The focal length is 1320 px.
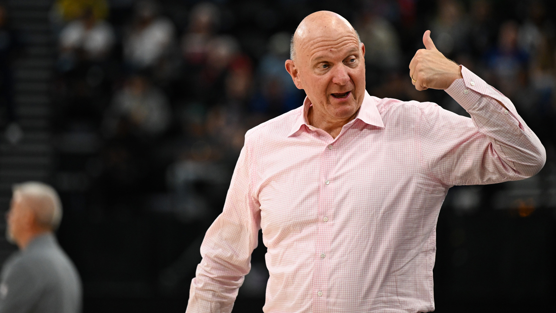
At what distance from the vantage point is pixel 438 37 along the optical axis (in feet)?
56.2

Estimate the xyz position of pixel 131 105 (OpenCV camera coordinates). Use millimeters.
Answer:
(-1892, -652, 17047)

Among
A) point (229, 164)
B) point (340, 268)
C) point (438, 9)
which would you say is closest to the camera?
point (340, 268)

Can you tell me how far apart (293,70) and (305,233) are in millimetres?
835

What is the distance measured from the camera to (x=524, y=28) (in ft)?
55.7

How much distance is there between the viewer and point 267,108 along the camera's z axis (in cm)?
1611

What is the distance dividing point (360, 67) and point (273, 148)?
1.65 feet

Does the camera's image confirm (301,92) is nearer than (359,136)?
No

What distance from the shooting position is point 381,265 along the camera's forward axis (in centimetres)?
439

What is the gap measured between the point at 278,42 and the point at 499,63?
3.33 metres

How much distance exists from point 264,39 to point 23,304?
456 inches

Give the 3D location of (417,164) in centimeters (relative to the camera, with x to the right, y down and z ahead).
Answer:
(47, 3, 447)

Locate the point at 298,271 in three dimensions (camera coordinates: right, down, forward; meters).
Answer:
(0.07, 0.40, 4.60)

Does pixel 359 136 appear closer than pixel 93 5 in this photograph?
Yes

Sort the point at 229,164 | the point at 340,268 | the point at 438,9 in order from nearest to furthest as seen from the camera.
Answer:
the point at 340,268, the point at 229,164, the point at 438,9

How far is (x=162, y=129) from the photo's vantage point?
17.1m

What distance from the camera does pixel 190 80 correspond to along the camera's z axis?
1756 cm

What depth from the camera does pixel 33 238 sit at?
8.84m

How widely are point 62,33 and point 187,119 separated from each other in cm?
305

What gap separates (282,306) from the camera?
473 centimetres

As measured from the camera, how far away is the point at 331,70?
470 centimetres

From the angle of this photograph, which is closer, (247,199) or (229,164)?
(247,199)

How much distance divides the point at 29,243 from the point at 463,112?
5.73m
